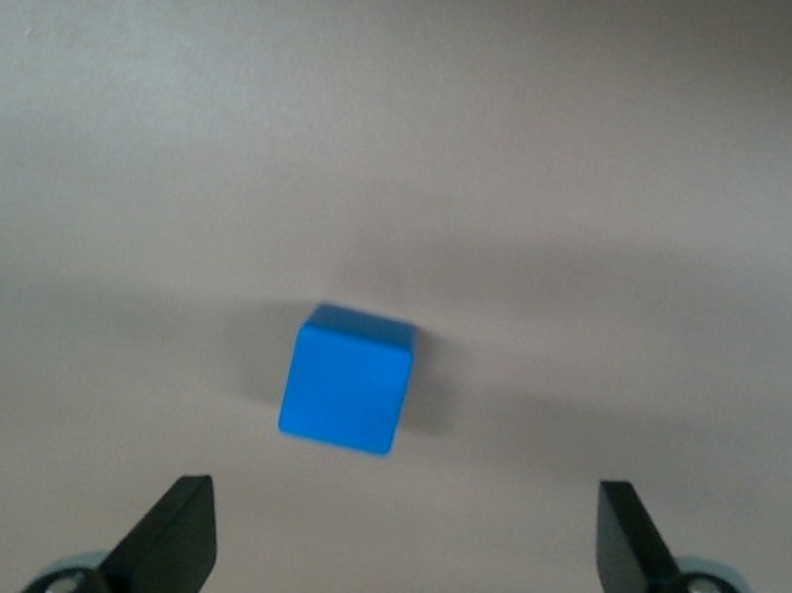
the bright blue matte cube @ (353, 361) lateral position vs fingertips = left by 3cm
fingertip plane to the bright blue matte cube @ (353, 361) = 12cm
